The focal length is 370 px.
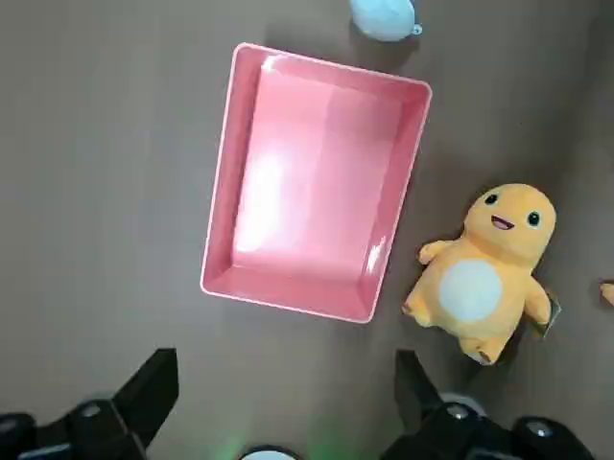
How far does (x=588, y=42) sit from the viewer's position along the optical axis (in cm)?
52.3

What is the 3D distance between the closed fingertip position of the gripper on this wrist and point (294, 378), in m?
0.534

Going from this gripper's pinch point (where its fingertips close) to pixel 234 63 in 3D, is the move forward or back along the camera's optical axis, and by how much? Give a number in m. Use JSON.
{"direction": "forward", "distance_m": 0.279}

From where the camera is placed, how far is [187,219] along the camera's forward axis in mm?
585

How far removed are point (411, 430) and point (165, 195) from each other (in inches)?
21.38

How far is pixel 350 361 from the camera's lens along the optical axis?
2.107 feet

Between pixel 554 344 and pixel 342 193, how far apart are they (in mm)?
452

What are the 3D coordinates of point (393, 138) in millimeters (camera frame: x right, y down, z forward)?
(127, -145, 554)

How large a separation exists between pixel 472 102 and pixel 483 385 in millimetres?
479

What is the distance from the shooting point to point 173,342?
63.6 centimetres

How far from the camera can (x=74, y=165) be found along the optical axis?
56.6cm

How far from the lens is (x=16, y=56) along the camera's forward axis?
531 mm

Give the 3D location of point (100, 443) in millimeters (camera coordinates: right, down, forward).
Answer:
(-44, 44, 78)

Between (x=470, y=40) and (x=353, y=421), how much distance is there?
0.648 m

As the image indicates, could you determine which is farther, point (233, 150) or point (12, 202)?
point (12, 202)

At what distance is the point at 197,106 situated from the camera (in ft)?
1.787

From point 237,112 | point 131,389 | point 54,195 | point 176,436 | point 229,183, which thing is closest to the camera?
point 131,389

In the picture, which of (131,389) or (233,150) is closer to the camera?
(131,389)

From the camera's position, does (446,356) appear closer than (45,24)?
No

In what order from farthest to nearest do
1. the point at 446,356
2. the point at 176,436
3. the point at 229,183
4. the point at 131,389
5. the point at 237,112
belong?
the point at 176,436 → the point at 446,356 → the point at 229,183 → the point at 237,112 → the point at 131,389

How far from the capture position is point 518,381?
0.650 m

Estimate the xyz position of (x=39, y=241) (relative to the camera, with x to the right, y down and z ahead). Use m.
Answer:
(-0.433, 0.011, 0.595)

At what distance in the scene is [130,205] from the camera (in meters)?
0.580

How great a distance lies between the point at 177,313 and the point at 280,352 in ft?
0.607

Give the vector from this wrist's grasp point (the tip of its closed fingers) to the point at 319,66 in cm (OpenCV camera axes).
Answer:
(2.2, -26.0, 30.3)

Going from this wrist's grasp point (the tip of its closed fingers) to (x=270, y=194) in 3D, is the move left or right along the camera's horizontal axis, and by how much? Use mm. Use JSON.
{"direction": "left", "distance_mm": 51}

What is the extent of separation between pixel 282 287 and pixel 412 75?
1.196 feet
